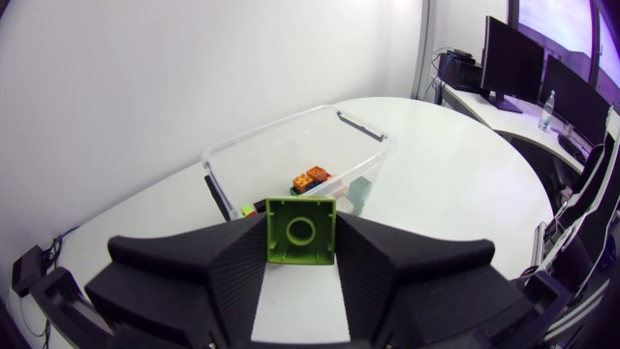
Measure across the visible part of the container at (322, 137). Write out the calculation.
True size ≈ 27.8 cm
Opposite edges: (203, 164), (384, 159)
Apparent size = √((384 − 203)² + (164 − 159)²) = 181 px
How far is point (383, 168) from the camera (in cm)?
55.3
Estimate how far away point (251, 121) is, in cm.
68.9
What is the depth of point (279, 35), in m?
0.603
